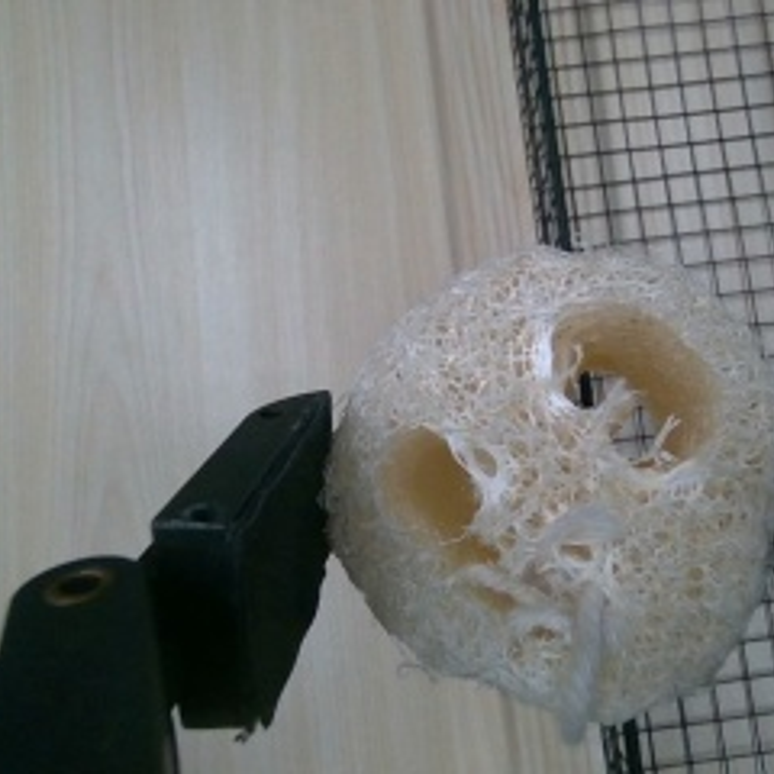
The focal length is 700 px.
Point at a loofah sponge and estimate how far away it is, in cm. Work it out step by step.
Location: (559, 559)
Opposite edges: (473, 675), (663, 265)
Apparent span = √((663 − 473)² + (675 − 265)²) = 452 px
Physical span ≈ 5.5 cm
Distance = focal length × physical span / apparent span = 700 × 5.5 / 452 = 8.5 cm
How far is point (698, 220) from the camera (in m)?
0.28
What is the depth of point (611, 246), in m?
0.28
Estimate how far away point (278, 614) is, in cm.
7.6
